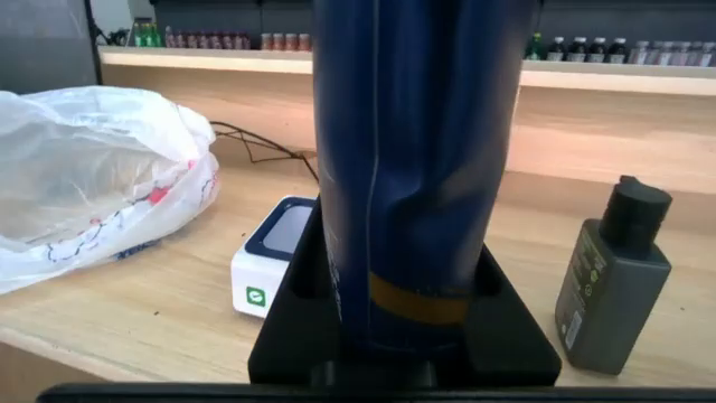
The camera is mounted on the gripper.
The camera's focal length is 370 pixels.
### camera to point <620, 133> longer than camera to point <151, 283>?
Yes

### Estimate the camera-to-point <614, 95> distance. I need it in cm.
53.9 centimetres

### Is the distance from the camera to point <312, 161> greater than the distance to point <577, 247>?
Yes

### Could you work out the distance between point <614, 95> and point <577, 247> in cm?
38.5 centimetres

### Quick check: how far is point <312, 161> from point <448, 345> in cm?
60.7 centimetres

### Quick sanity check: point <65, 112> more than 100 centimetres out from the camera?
No

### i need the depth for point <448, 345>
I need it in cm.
6.8 centimetres

